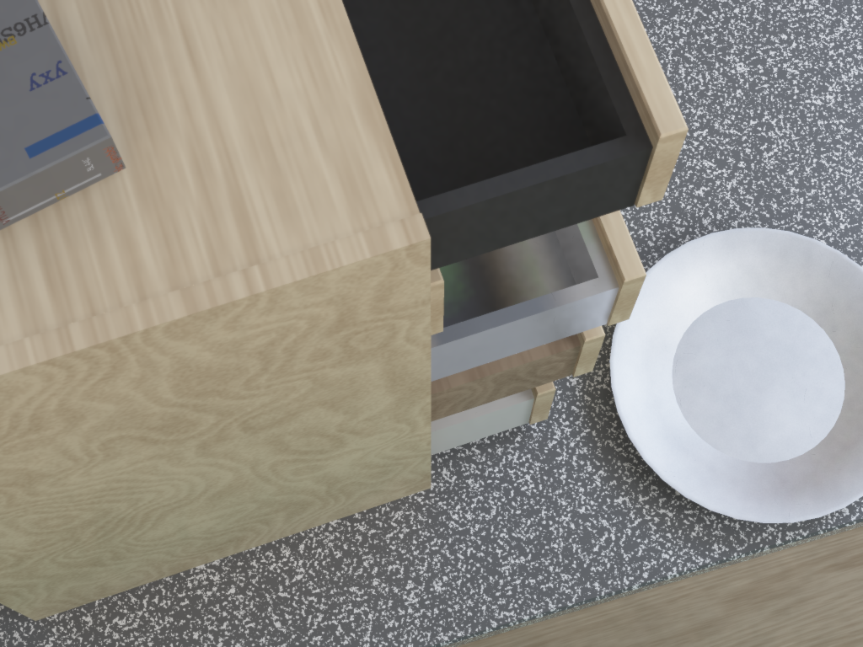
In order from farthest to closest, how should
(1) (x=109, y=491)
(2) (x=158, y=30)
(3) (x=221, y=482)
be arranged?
(3) (x=221, y=482), (1) (x=109, y=491), (2) (x=158, y=30)

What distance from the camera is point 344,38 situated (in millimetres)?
567

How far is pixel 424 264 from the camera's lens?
0.564 m

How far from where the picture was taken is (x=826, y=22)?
3.456ft

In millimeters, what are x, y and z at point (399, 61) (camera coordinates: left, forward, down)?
(14, 654, -116)

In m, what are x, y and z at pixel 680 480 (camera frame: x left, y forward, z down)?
(-0.155, 0.928, 0.098)

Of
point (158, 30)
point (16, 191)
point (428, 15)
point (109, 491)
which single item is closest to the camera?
point (16, 191)

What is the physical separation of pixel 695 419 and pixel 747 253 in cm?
11.8

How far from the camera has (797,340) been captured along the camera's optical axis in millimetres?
974

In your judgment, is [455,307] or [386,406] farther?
[455,307]

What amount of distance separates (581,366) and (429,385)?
158 millimetres

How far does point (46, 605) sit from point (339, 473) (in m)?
0.208

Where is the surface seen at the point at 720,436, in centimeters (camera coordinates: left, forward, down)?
(-18.5, 95.4, 7.3)

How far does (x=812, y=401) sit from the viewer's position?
0.961 metres

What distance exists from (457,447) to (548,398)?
0.087 meters

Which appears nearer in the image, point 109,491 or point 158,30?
point 158,30

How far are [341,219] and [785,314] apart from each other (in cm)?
51.2

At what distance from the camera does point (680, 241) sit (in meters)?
1.001

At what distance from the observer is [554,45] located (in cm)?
65.0

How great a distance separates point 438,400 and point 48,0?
33.9 centimetres

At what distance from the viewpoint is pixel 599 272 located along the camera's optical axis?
74.2 cm

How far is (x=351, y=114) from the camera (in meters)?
0.557

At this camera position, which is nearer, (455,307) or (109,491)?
(109,491)
